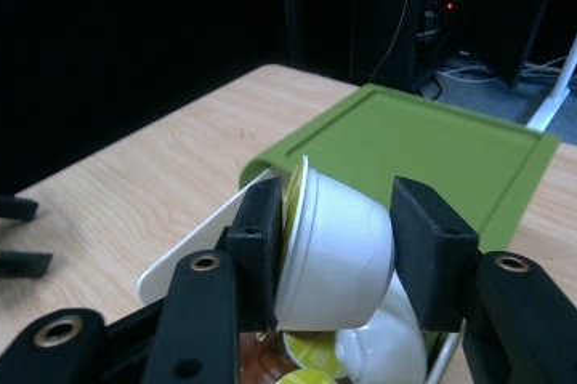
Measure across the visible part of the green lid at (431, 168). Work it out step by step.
Physical size ≈ 14.0 cm
Opposite edges: (292, 132), (531, 194)
Apparent size = √((531 - 292)² + (194 - 132)²) = 247 px
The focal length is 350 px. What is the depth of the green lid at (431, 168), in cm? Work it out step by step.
Depth = focal length × physical size / apparent size = 350 × 14.0 / 247 = 19.8 cm
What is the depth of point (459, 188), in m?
0.183
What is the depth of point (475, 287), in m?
0.068
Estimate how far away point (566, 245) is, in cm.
30.0
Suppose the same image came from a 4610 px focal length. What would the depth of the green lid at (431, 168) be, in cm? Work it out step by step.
Depth = focal length × physical size / apparent size = 4610 × 14.0 / 247 = 261.3 cm
